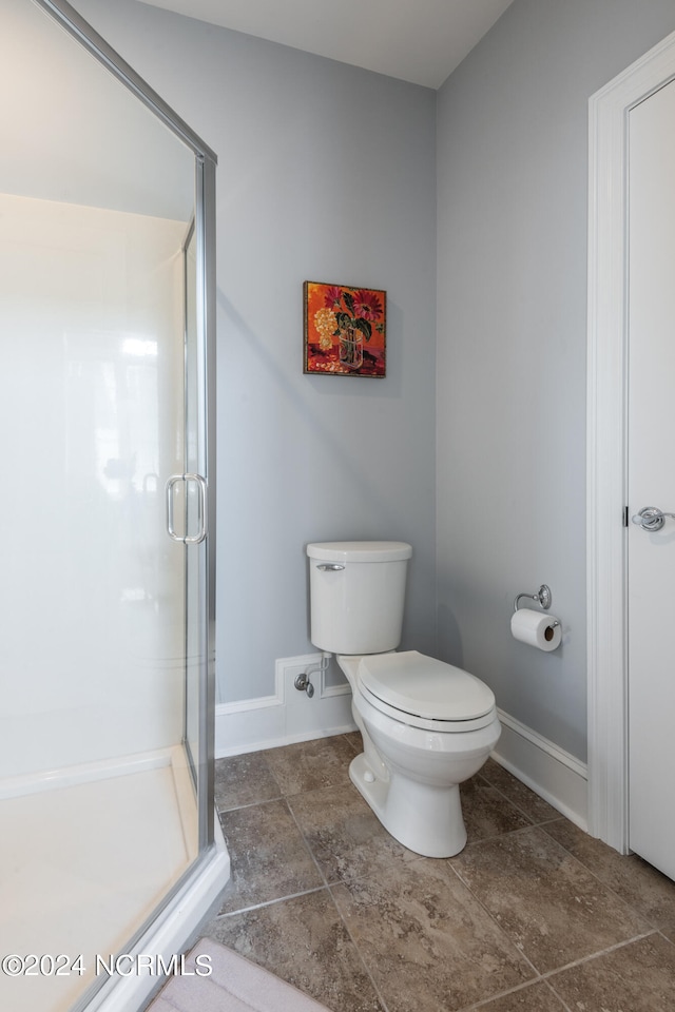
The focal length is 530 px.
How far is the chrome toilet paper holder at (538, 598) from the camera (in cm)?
170.9
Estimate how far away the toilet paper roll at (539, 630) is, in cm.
162.6
